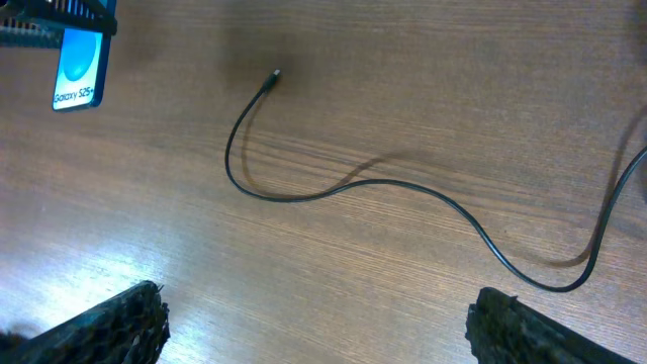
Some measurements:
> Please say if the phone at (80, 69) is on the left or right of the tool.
Left.
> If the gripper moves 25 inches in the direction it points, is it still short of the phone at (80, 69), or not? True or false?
False.
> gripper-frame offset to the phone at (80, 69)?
Left: 9.2 inches / up: 1.5 inches / forward: 10.1 inches.
